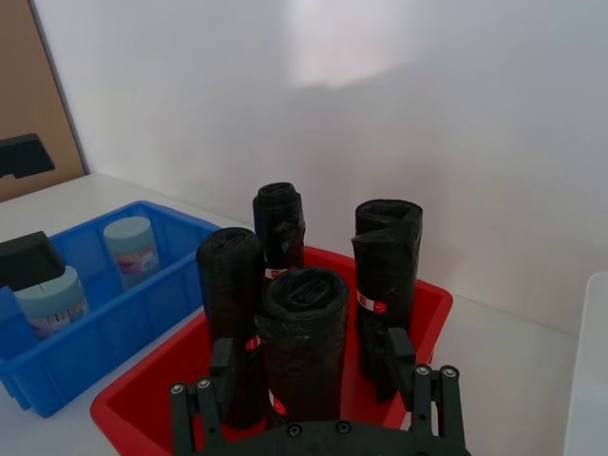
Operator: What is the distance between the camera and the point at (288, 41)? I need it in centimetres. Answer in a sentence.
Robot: The range from the camera to the point at (288, 41) is 42.5 cm.
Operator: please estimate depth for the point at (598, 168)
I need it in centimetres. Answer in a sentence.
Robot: Seen from the camera, the point at (598, 168) lies at a depth of 31.1 cm.
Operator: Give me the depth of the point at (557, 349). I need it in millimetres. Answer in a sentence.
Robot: The range from the camera to the point at (557, 349) is 365 mm.
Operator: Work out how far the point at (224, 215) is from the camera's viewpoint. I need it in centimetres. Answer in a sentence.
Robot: The point at (224, 215) has a depth from the camera of 62.1 cm.
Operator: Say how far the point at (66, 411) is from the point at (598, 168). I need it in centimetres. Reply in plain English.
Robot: Straight-line distance, the point at (66, 411) to the point at (598, 168): 49.1 cm.
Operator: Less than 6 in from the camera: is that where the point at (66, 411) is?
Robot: no
